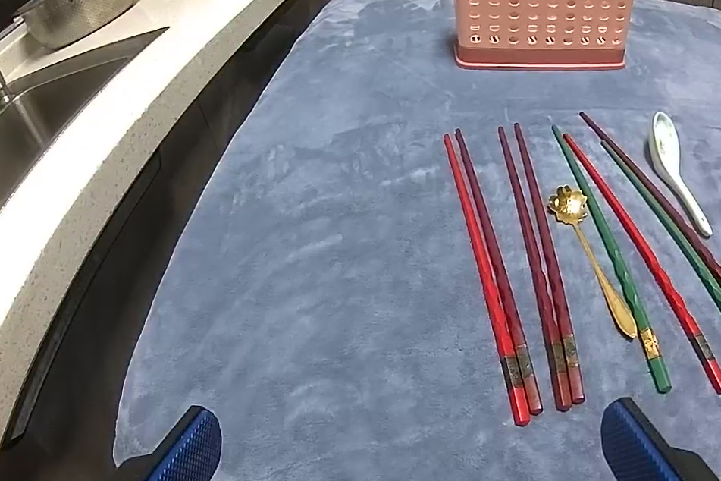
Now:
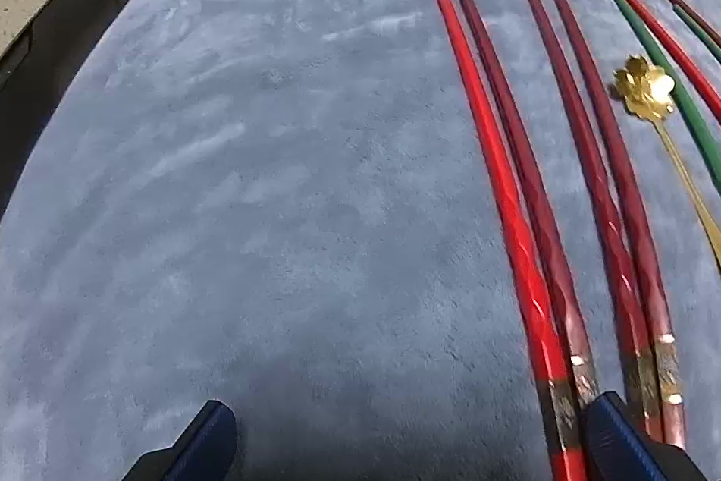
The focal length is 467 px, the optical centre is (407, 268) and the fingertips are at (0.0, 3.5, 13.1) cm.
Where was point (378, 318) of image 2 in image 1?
[420, 333]
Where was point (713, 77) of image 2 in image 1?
[619, 189]
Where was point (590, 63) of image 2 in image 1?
[537, 192]
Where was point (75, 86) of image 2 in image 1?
[204, 200]
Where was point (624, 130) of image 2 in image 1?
[553, 232]
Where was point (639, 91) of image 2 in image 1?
[563, 208]
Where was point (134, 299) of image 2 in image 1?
[280, 330]
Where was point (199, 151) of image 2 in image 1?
[314, 249]
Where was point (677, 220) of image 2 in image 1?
[581, 279]
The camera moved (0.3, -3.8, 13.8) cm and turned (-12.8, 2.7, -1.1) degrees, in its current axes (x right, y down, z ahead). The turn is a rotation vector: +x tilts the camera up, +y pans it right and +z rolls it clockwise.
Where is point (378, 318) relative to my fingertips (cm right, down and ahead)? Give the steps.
Match in image 1: (420, 333)
Lens distortion: small
With the camera's turn undone = (420, 333) rotated by (12.8, -2.7, 1.1) degrees = (398, 228)
Parallax in y = 228 - 318 = -90 px
Pixels from centre = 228 - 268 = -40 px
Depth = (focal length * move down - pixels from centre * move ahead) / parallax = (467 * (-3.8) - (-40) * 13.8) / (-90) = (-1774.6 - (-552)) / (-90) = -1222.6 / (-90) = 13.6 cm
Right of the camera = (x - centre x) * depth / focal length = (378 - 407) * 13.6 / 467 = -0.8 cm
Down from the camera = (y - centre y) * depth / focal length = (318 - 268) * 13.6 / 467 = 1.5 cm
From the fingertips = (right, down, depth) - fingertips = (-0.8, 1.5, 13.6) - (0.0, 3.5, 13.1) = (-0.8, -2.0, 0.5) cm
Between the fingers? maybe
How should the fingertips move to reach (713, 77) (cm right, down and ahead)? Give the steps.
Match in image 1: (619, 189)
Lens distortion: too large to triangulate
Depth by eye ~ 17.2 cm
Right of the camera ~ 14.4 cm
Down from the camera ~ -9.0 cm
From the fingertips = (right, down, depth) - fingertips = (14.4, -9.0, 17.2) - (0.0, 3.5, 13.1) = (14.4, -12.5, 4.1) cm
Between the fingers? no
